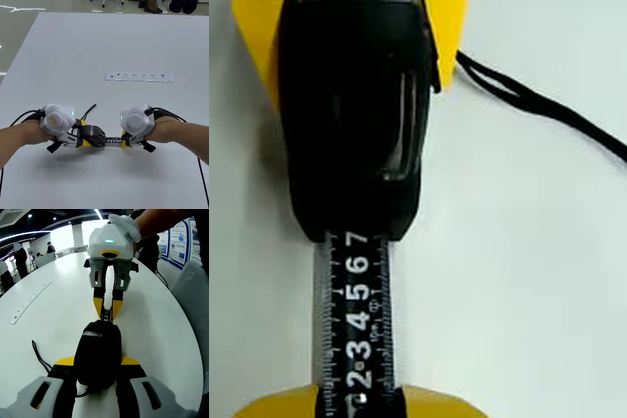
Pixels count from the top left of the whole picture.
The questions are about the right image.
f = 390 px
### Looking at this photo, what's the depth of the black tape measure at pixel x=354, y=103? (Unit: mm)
99

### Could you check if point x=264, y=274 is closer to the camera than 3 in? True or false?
false

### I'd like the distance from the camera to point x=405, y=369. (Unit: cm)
12.9

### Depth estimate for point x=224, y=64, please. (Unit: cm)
18.0

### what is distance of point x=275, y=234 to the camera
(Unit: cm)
14.2

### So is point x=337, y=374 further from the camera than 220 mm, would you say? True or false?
false

